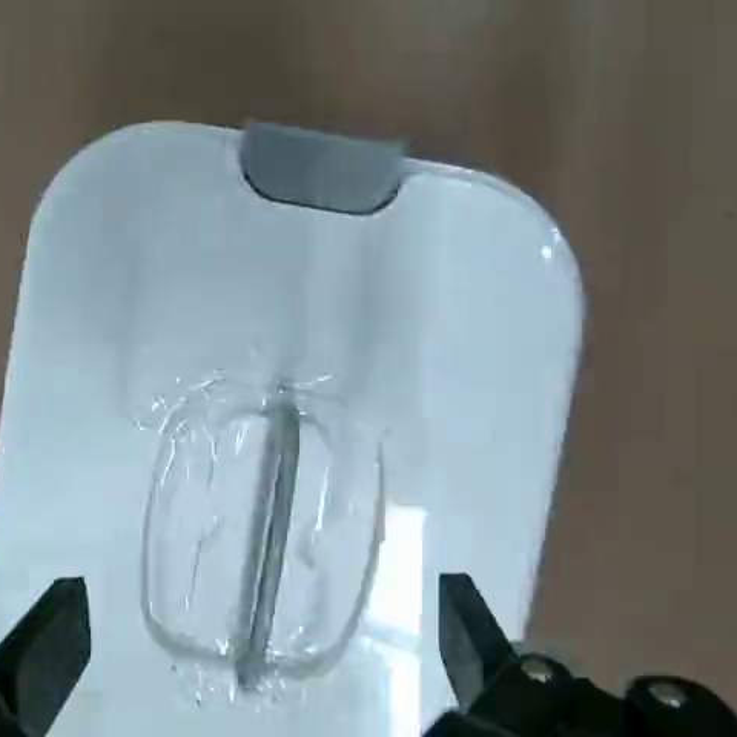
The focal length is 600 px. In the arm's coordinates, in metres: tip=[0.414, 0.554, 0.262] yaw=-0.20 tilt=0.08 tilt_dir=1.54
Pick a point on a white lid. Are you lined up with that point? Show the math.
White lid: pixel (433, 306)
Spot straight below the gripper: (285, 487)
Offset right in the image ≈ 0.063 m
Offset up in the image ≈ 0.077 m
Image right, in the arm's axes = (cos(yaw), sin(yaw)) = (cos(-0.20), sin(-0.20)) = (0.980, -0.199)
Image up, in the arm's axes = (-sin(yaw), cos(yaw)) = (0.199, 0.980)
Move = offset right × image right + offset up × image up = 0.063 × (0.980, -0.199) + 0.077 × (0.199, 0.980) = (0.077, 0.063) m
New position = tip + move = (0.414, 0.554) + (0.077, 0.063) = (0.491, 0.617) m
Length of the move = √(0.077² + 0.063²) = 0.099 m
Lined up (within 0.02 m)? 0.099 ≥ 0.02, so no
